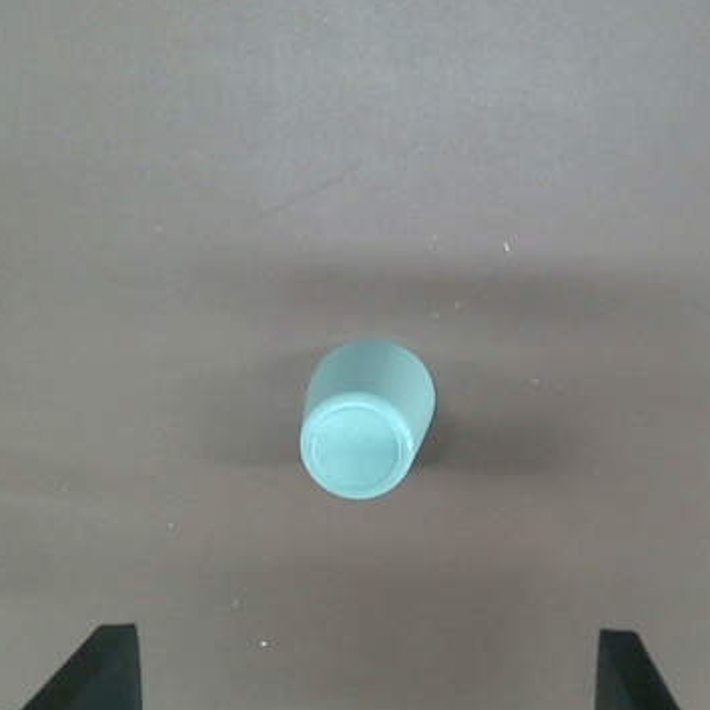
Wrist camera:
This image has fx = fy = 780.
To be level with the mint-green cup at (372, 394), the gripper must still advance 22.5 centimetres.
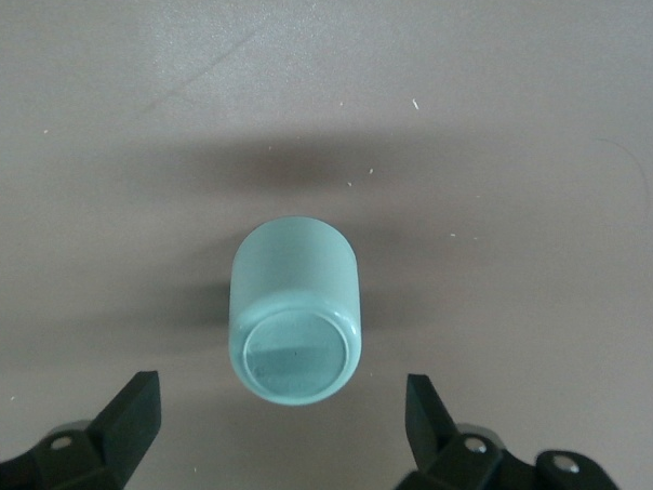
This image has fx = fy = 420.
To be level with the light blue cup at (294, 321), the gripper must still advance 0.6 centimetres.
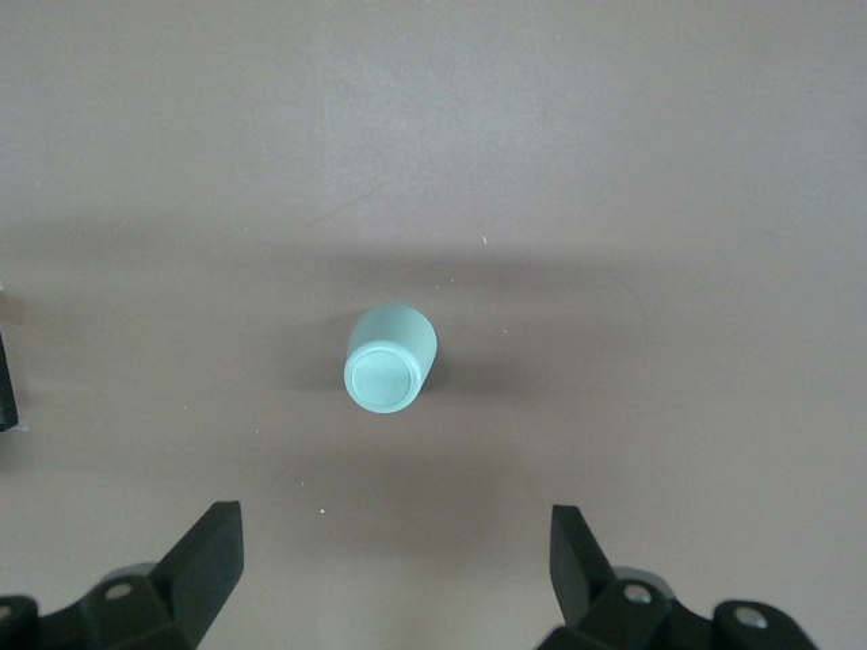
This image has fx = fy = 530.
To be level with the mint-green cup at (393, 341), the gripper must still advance 21.9 centimetres.
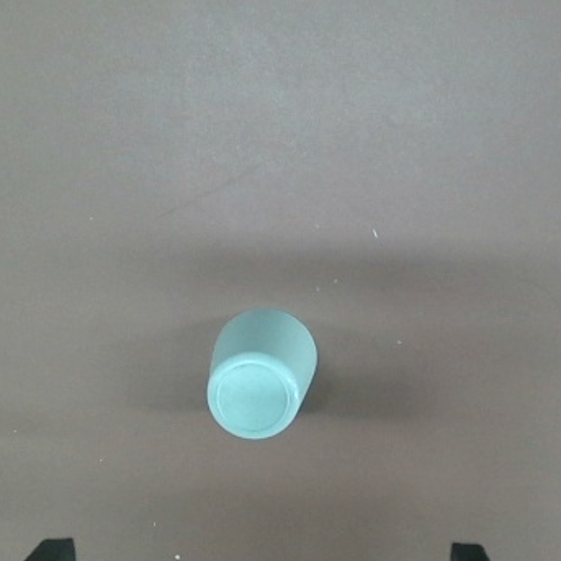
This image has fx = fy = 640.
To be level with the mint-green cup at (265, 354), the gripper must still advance 22.4 centimetres.
